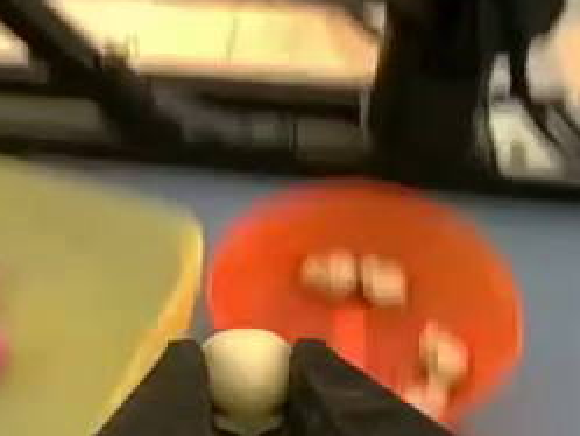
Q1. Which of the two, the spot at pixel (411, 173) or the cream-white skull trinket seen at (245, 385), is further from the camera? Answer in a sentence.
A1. That would be the spot at pixel (411, 173).

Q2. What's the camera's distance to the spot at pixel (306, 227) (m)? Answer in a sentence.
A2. Its depth is about 0.340 m.

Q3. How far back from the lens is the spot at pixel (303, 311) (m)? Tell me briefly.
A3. About 0.339 m from the camera.

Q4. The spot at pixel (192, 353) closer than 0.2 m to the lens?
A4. yes

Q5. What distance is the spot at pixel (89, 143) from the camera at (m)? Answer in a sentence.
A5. The camera is 0.400 m from the spot at pixel (89, 143).

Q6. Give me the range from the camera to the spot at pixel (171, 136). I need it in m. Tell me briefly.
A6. About 0.397 m from the camera.

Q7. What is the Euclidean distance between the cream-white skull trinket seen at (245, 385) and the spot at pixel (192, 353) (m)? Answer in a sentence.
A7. That's roughly 0.008 m.

